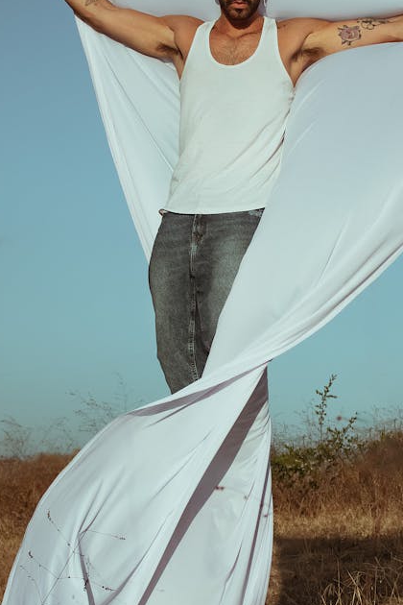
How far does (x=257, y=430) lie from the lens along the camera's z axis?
314 centimetres

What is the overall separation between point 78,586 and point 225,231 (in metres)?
1.16

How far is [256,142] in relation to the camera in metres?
3.28

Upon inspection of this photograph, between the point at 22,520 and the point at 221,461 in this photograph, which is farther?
the point at 22,520

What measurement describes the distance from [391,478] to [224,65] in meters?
5.91

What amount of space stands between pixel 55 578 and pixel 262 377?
84 cm

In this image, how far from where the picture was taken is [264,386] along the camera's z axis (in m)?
3.14

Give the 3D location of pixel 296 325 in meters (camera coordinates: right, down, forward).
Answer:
(0.28, 0.07, 3.02)

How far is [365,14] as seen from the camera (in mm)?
3591

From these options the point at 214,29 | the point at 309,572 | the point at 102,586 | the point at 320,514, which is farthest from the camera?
the point at 320,514

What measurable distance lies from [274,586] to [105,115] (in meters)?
3.06

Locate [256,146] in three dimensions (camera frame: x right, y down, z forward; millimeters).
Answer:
(178, -503, 3284)

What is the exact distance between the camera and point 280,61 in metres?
3.31

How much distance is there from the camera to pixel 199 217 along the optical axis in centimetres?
327

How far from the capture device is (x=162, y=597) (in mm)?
2928

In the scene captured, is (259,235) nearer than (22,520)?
Yes

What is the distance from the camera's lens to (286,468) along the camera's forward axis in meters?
8.69

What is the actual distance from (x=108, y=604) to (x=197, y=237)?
3.80ft

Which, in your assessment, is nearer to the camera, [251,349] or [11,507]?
[251,349]

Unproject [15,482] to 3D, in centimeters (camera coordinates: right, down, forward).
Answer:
(-159, 155, 879)

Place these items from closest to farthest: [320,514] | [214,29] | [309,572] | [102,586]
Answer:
1. [102,586]
2. [214,29]
3. [309,572]
4. [320,514]

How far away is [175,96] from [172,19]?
0.31m

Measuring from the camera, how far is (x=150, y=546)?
287 centimetres
